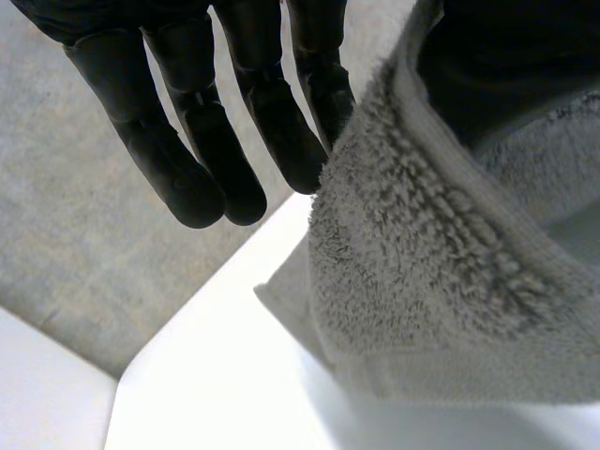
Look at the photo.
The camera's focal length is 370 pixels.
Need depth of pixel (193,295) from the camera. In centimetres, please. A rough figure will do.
61 centimetres.
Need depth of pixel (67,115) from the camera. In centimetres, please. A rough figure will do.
51 centimetres.
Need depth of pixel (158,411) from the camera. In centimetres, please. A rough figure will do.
41 centimetres.
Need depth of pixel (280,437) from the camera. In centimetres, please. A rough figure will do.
26 centimetres.
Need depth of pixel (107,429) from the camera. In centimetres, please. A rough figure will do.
47 centimetres.
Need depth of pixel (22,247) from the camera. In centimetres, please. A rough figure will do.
52 centimetres.
